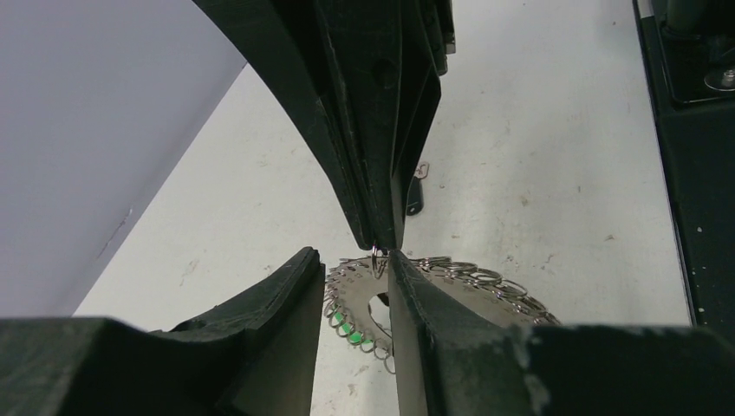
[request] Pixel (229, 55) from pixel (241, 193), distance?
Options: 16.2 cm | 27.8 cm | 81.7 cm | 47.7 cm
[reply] 47.7 cm
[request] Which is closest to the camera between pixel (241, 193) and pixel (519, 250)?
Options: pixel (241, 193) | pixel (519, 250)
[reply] pixel (519, 250)
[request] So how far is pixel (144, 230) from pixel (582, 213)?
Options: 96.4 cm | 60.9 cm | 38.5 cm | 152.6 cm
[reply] 60.9 cm
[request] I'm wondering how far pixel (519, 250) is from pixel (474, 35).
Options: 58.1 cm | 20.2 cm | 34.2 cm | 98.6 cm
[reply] 34.2 cm
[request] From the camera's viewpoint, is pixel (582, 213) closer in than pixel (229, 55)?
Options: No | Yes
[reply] Yes
